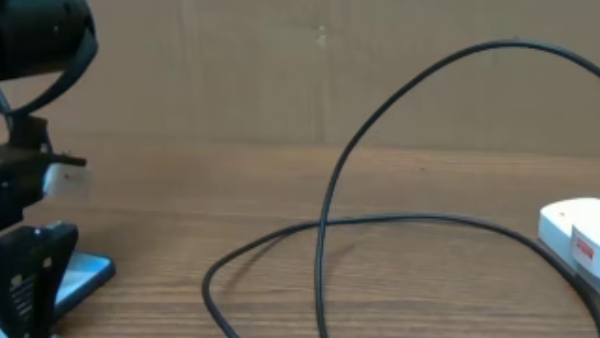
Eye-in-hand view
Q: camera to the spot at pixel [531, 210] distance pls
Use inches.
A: Roughly 19.2 in
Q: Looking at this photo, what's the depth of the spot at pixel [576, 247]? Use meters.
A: Roughly 0.375 m
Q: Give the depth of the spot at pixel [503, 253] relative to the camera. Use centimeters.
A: Roughly 43.5 cm
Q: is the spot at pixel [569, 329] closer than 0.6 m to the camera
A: Yes
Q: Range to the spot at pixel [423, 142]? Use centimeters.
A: Roughly 62.0 cm
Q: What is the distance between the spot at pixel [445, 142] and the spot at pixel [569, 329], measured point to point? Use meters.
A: Roughly 0.288 m
